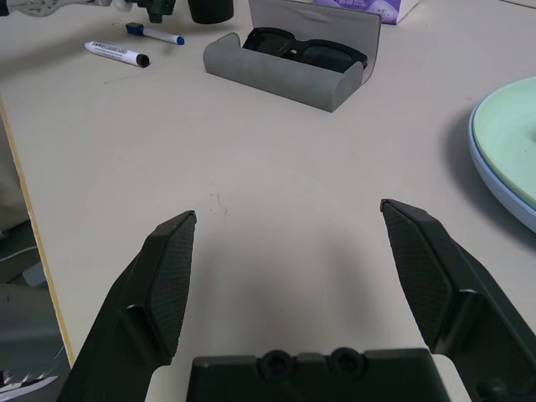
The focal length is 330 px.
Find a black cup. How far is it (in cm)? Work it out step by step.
Position in the image: (207, 12)
Edges: (191, 12), (233, 12)
Span in the image = 233 − 191 = 42 px
Real span ≈ 5.4 cm
Distance from the camera = focal length × real span ÷ span in the image = 330 × 5.4 ÷ 42 = 42.4 cm
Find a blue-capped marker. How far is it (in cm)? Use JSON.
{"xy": [135, 28], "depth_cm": 41.1}
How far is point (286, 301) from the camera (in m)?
0.169
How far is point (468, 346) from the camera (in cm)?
7.9
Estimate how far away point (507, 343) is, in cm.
6.6
